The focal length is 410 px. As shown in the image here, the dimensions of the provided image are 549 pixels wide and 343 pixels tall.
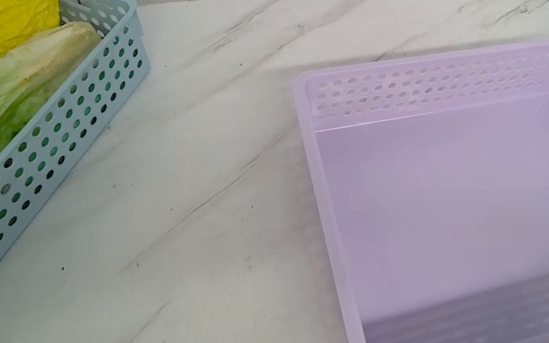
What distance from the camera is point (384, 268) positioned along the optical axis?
0.37m

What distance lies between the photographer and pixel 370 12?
0.50m

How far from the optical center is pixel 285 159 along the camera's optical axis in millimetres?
418

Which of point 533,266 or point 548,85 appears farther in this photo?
point 548,85

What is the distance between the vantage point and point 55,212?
0.40 meters

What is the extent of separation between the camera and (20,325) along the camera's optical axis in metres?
0.36

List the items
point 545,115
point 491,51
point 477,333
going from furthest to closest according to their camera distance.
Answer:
1. point 545,115
2. point 491,51
3. point 477,333

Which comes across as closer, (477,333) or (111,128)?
(477,333)

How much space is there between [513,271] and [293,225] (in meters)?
0.21

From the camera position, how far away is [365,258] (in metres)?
0.37

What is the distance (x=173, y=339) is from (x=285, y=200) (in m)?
0.14

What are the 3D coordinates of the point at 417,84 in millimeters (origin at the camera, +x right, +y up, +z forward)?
(147, 82, 397)

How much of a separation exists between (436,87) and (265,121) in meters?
0.18

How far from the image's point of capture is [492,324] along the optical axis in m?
0.34

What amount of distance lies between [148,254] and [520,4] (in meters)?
0.53

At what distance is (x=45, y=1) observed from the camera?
41.4 centimetres

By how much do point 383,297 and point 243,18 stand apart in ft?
1.13

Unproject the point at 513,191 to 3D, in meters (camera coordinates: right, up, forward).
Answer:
(0.245, -0.019, 0.393)

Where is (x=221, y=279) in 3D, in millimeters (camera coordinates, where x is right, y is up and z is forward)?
(-42, -86, 371)

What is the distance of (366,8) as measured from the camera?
1.665 feet

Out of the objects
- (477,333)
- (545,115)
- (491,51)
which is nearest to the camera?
(477,333)

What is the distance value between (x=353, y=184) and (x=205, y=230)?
144 mm
